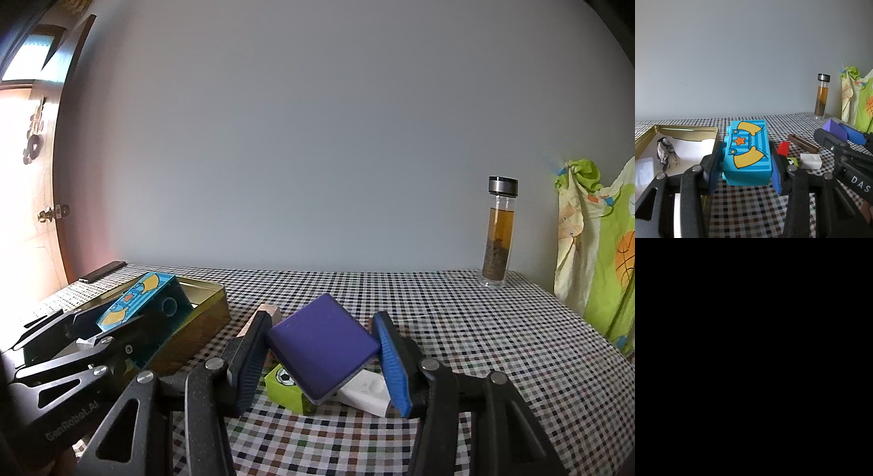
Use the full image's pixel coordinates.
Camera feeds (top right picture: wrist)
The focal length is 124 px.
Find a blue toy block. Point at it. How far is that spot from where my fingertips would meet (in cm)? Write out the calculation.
Where the fingertips would meet: pixel (743, 145), depth ~ 13.1 cm
Blue toy block: pixel (748, 153), depth ~ 9.9 cm
Forward = object depth - fingertip depth = 9.9 - 13.1 = -3.2 cm
Right of the fingertips ~ 0.4 cm
Down from the fingertips ~ -0.2 cm
Straight-line distance = sqrt(forward**2 + right**2 + down**2) = sqrt((-3.2)**2 + 0.4**2 + (-0.2)**2) = 3.2 cm
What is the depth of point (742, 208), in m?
0.144
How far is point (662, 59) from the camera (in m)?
0.390
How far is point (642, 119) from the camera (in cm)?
43.9
